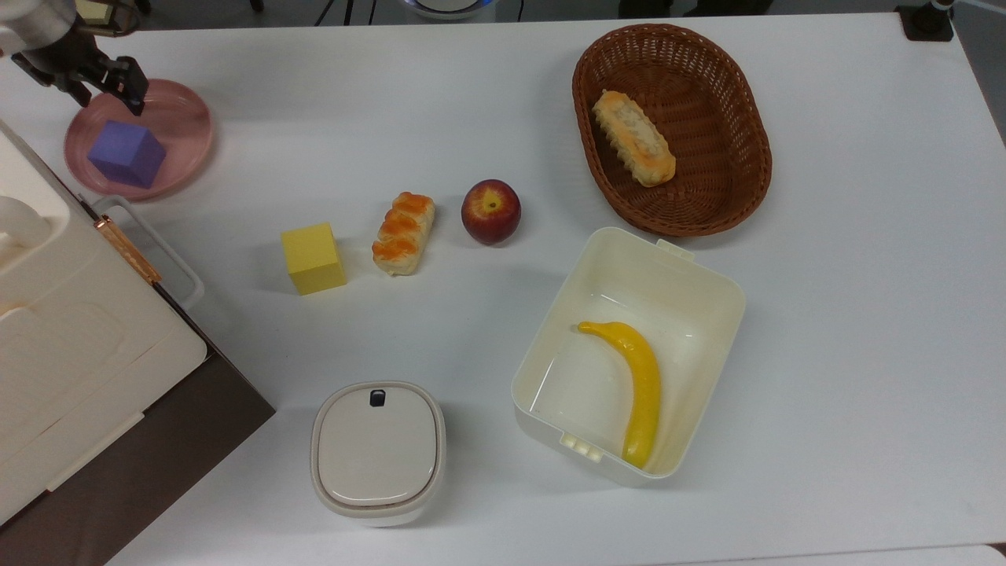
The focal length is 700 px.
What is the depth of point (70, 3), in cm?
73.5
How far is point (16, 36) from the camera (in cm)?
70.7
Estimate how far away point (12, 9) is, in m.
0.68
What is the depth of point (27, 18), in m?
0.69
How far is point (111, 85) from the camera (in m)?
0.84
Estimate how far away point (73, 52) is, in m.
0.77
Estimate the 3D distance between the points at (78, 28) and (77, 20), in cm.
0.8
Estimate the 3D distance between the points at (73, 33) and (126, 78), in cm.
6.9
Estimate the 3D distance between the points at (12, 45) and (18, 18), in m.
0.04
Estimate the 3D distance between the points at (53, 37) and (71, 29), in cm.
4.0
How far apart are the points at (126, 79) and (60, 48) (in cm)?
7.6
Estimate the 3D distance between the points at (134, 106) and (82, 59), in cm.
11.2
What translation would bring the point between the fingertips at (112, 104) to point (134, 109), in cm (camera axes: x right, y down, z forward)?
3.7, 1.0, -1.7
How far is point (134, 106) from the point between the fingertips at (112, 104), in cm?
4.4
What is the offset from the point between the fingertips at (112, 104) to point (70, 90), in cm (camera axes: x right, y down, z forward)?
-3.3, -0.8, -3.7
